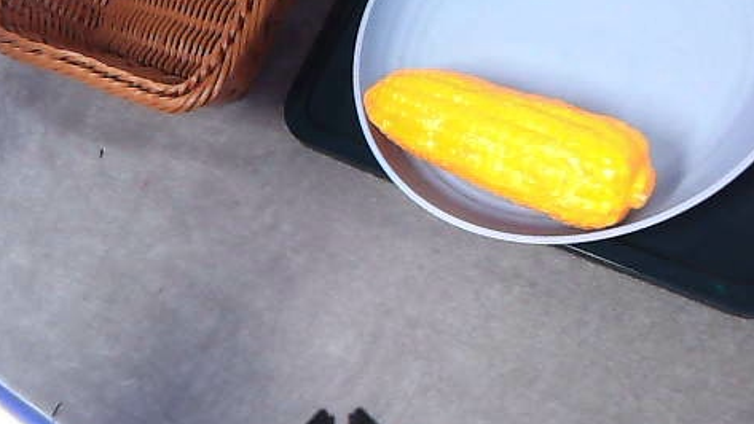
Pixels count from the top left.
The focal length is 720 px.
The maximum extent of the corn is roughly 13.3 cm.
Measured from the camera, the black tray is 29.1 cm away.
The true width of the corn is 4.3 cm.
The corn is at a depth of 27.9 cm.
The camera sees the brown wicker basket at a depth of 45.3 cm.
